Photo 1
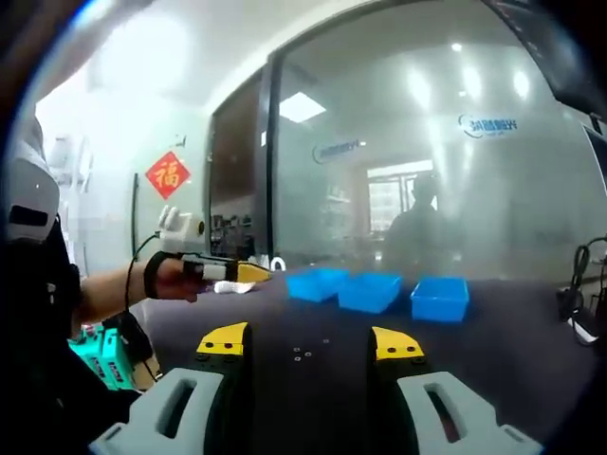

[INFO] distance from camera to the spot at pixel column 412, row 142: 60.8cm
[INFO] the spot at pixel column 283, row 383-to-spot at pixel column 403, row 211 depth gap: 46.3cm
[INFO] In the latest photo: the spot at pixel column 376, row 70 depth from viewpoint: 64.5cm
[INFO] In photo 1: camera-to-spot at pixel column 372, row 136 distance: 70.7cm
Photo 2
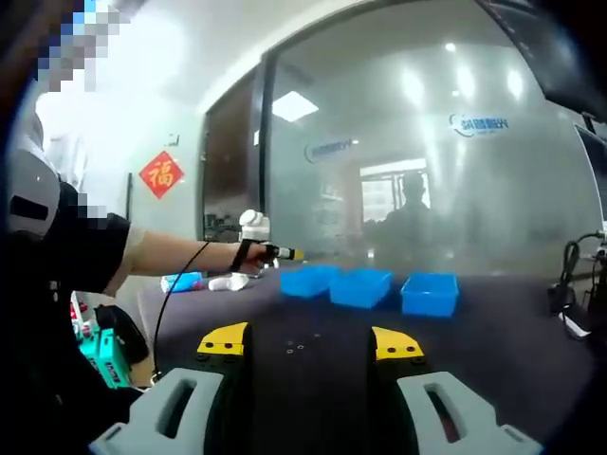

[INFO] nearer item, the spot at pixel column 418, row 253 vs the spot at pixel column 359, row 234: the spot at pixel column 418, row 253
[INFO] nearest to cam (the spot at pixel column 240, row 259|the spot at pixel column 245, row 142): the spot at pixel column 240, row 259
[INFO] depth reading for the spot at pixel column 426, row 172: 59.2cm
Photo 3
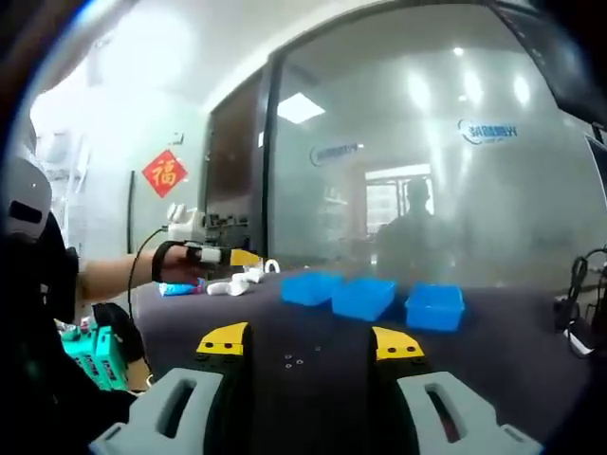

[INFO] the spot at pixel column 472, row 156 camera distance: 47.4cm
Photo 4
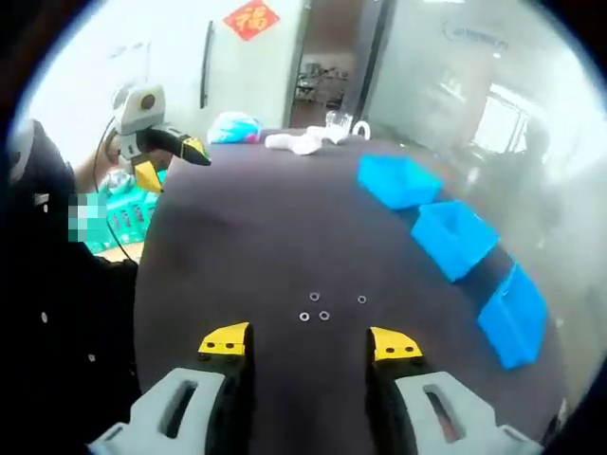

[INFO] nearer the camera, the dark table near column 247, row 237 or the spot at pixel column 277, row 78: the dark table near column 247, row 237
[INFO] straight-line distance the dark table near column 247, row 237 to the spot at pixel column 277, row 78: 160.7cm
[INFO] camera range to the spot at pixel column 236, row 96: 123.6cm
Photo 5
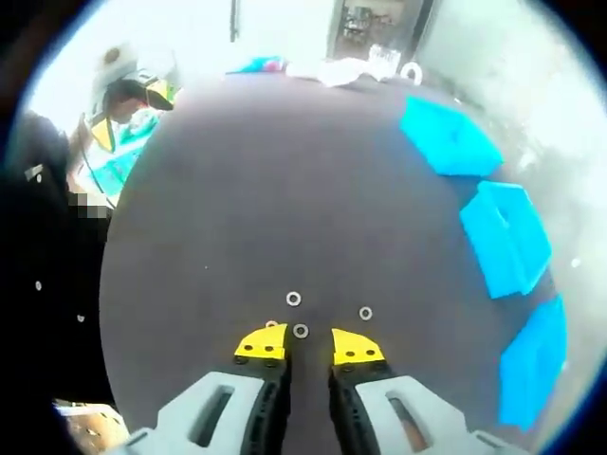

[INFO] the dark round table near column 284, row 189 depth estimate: 17.3cm
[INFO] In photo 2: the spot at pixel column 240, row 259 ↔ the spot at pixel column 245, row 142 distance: 117.7cm
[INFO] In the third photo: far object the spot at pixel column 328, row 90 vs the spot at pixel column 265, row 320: the spot at pixel column 328, row 90
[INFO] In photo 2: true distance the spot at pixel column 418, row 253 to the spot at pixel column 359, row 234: 23.9cm
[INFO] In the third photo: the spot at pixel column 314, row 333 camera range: 35.0cm
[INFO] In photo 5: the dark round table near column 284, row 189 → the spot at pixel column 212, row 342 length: 13.7cm
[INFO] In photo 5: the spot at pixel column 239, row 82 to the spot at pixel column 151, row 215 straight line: 31.2cm
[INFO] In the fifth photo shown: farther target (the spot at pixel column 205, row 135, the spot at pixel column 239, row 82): the spot at pixel column 239, row 82
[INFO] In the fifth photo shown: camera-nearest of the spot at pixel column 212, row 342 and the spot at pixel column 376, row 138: the spot at pixel column 212, row 342
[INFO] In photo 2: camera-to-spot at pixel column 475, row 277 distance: 49.3cm
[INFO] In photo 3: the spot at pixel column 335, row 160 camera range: 80.6cm
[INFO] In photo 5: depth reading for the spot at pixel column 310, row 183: 18.0cm
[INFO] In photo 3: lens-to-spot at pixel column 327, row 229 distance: 84.6cm
